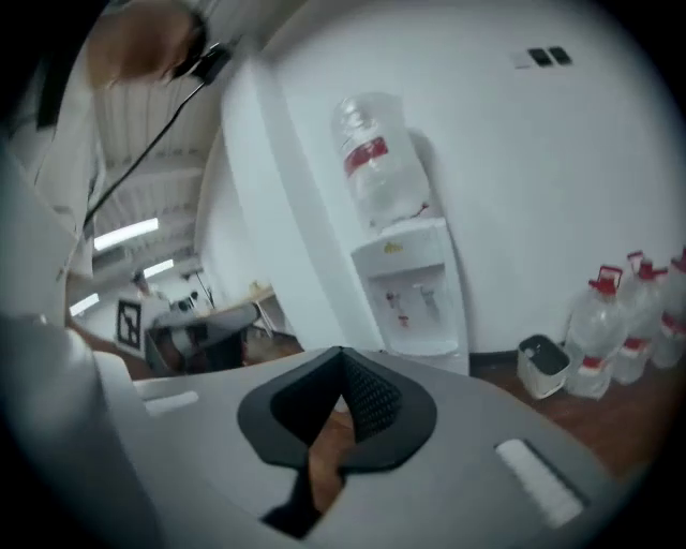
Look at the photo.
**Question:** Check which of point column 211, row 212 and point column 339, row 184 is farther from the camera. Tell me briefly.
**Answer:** Probably point column 211, row 212.

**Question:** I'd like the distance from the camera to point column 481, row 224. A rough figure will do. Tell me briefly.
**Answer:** 50 cm or so.

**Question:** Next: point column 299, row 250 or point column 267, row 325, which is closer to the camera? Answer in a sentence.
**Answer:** Point column 299, row 250 is nearer the lens.

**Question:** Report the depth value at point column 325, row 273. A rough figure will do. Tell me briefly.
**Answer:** Depth: 81 cm.

